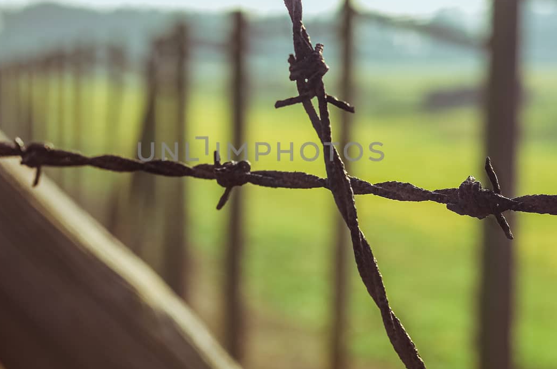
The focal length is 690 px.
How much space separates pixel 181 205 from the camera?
414cm

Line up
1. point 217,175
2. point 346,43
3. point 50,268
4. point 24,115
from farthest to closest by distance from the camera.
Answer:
point 24,115 > point 346,43 > point 50,268 > point 217,175

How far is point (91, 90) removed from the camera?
7.40 meters

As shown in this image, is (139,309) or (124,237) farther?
(124,237)

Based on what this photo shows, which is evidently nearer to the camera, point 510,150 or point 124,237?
point 510,150

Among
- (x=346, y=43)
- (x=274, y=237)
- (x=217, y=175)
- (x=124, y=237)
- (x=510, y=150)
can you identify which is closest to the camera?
(x=217, y=175)

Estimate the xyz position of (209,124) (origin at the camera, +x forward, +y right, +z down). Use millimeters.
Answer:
(30264, -3068, -2664)

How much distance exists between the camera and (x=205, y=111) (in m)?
36.0

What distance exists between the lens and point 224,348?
3.47 metres

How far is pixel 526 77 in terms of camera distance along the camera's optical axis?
209 centimetres

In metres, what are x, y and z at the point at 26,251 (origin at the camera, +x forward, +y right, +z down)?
(1.00, -0.37, 0.10)

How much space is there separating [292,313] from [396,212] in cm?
814

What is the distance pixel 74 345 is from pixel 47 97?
8.31m

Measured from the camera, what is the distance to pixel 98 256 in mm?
1051

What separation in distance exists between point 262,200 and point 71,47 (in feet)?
32.1

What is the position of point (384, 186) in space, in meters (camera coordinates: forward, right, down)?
(0.73, 0.11, 0.00)

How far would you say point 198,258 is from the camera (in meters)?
9.19

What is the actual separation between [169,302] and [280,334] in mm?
5180

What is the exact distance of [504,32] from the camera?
73.0 inches

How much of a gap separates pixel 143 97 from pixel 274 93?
23.6 meters

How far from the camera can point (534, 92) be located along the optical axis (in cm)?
2848

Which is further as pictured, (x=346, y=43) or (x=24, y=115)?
(x=24, y=115)

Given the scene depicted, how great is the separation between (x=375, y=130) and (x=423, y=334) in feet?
72.8
